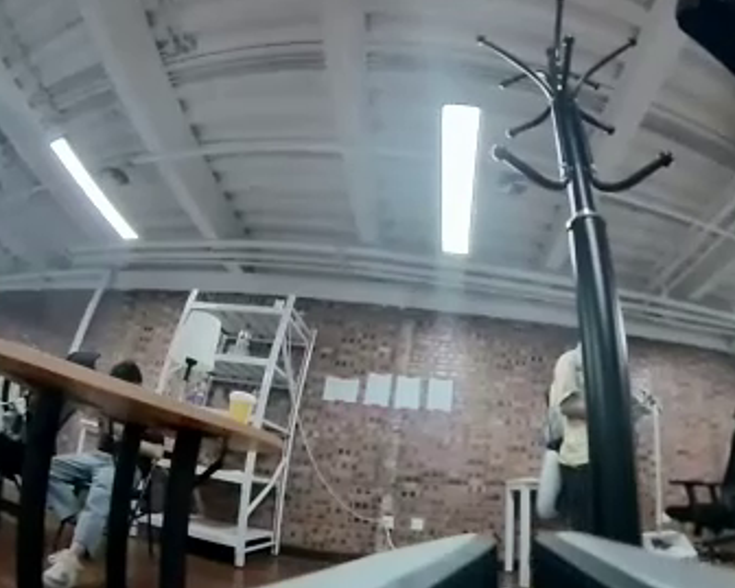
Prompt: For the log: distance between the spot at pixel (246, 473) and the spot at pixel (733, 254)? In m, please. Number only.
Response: 3.964

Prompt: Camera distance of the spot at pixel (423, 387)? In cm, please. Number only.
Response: 257.6

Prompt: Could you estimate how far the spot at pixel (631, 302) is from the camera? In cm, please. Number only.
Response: 234.8

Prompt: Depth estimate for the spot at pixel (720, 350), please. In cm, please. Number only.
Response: 217.8

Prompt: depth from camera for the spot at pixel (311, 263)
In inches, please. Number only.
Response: 123.6

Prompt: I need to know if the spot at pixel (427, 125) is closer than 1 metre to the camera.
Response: No.

